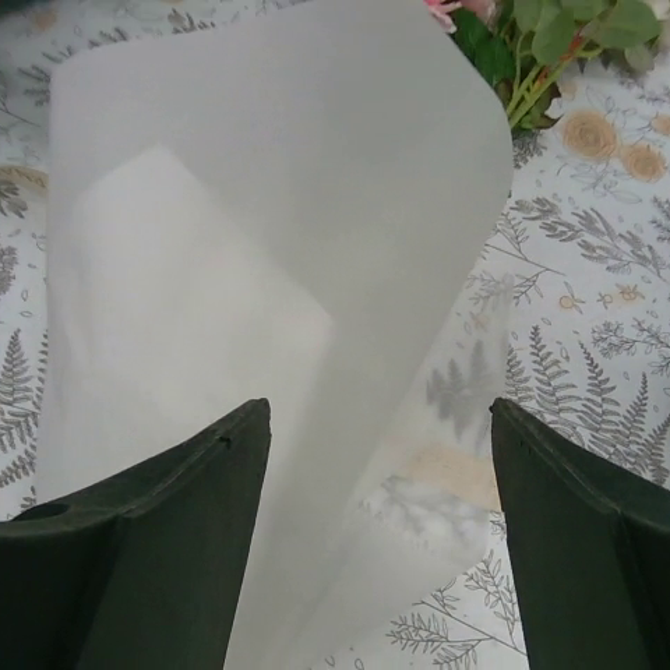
Operator: Identify whether the paper @ <264, 177> is left or right of the gripper in the image.
Robot: left
Operator: Along the gripper's pointing direction, would the paper @ <264, 177> lie beyond a 7 cm advance? (yes/no)
Robot: yes
